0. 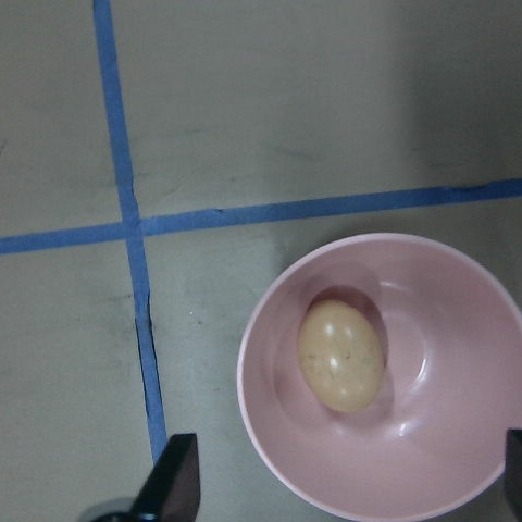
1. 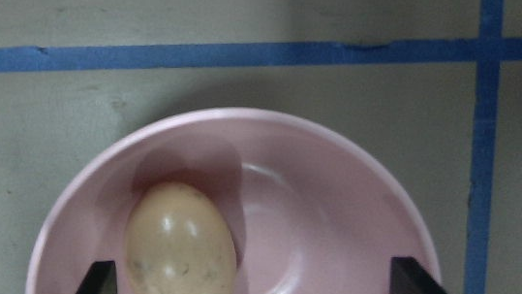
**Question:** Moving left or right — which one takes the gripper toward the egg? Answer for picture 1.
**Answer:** left

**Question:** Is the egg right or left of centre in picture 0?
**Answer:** right

